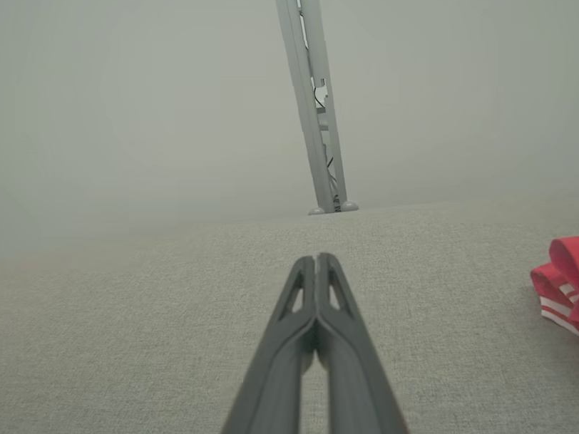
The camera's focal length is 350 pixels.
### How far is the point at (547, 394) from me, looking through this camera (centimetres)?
20.0 cm

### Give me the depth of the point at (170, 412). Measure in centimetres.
24.5 cm

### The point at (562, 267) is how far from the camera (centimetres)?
22.0 cm

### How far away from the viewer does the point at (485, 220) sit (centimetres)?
38.8 cm

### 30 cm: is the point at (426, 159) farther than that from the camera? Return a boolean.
true

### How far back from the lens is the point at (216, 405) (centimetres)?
24.2 cm

